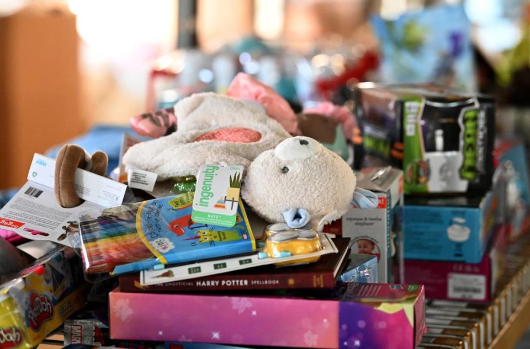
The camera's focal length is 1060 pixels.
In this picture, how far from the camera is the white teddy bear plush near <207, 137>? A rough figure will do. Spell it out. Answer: One hundred nineteen centimetres
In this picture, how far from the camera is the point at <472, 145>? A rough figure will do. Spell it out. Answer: One hundred thirty-eight centimetres
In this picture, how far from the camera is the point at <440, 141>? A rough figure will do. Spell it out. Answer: One hundred thirty-eight centimetres
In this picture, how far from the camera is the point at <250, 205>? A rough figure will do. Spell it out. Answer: One hundred eight centimetres
